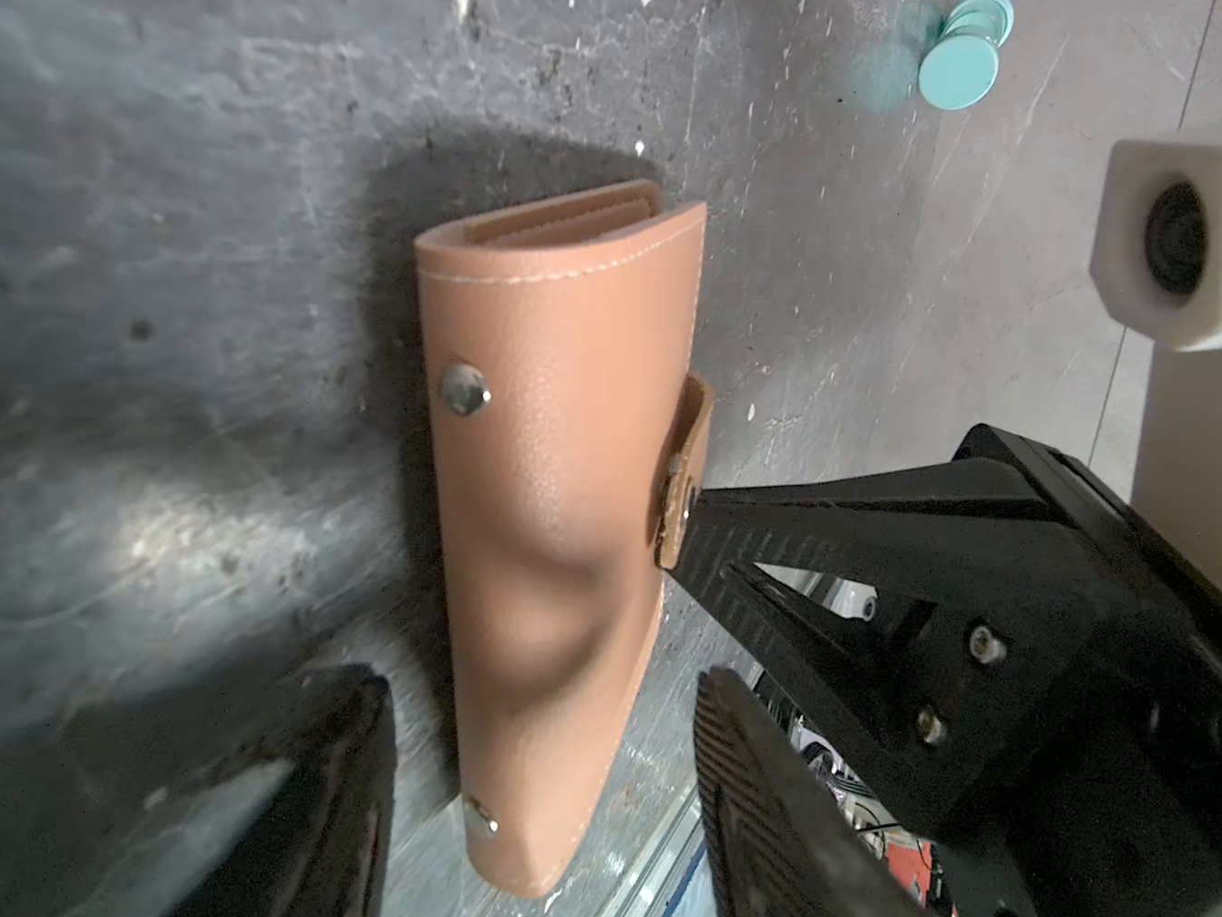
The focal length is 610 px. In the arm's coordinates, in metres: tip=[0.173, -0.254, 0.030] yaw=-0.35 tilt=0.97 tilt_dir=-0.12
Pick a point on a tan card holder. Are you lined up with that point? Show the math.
Tan card holder: at (555, 286)
Spot straight below the gripper: (532, 717)
Error right in the picture ≈ -0.003 m
Error up in the picture ≈ 0.064 m
Picture right, in the arm's axes = (cos(yaw), sin(yaw)) = (cos(-0.35), sin(-0.35)) = (0.939, -0.343)
Picture up, in the arm's axes = (-sin(yaw), cos(yaw)) = (0.343, 0.939)
Move = error right · picture right + error up · picture up = -0.003 · (0.939, -0.343) + 0.064 · (0.343, 0.939) = (0.019, 0.061) m
New position = tip + move = (0.173, -0.254) + (0.019, 0.061) = (0.192, -0.193) m
Distance to move = √(0.019² + 0.061²) = 0.064 m
Lined up (within 0.02 m)? 0.064 ≥ 0.02, so no
